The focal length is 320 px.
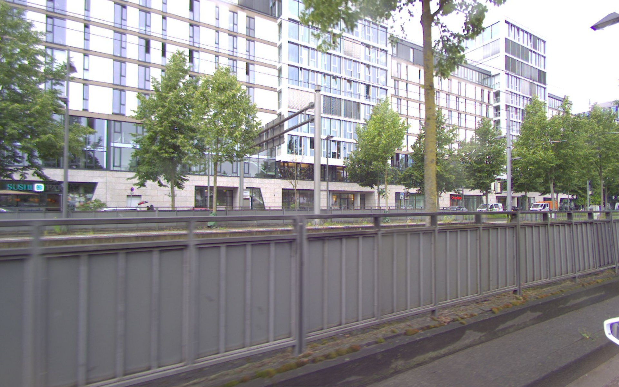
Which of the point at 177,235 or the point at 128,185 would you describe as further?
the point at 128,185

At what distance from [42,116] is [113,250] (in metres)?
14.8

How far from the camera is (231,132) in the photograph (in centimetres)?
1266

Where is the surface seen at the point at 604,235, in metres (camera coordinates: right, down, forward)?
(4.67, 0.62, 5.07)

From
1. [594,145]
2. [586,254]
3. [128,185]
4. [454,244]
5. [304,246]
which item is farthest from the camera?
[594,145]

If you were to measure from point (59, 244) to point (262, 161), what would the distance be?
34637mm

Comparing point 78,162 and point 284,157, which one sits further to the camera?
point 284,157

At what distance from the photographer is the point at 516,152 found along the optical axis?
92.0ft

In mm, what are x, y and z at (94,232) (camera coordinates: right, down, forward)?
(-6818, 1107, 9955)

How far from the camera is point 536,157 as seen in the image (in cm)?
2678

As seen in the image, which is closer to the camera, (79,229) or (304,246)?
(304,246)

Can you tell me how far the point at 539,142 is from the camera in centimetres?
2678

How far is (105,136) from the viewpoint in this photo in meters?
32.7

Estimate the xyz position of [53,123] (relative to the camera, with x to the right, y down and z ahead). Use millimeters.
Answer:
(-15513, -4178, 19040)

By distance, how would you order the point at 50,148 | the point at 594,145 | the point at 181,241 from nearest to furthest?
the point at 181,241 → the point at 50,148 → the point at 594,145

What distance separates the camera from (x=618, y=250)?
5.33 meters

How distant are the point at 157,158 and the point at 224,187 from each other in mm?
16994

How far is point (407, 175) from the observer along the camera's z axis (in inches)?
1544

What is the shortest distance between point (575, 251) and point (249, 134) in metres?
11.9

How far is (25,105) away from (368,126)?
19.5 metres

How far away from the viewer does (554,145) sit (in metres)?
28.7

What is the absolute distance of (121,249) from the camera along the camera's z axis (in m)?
8.73

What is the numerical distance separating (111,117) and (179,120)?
1635 cm
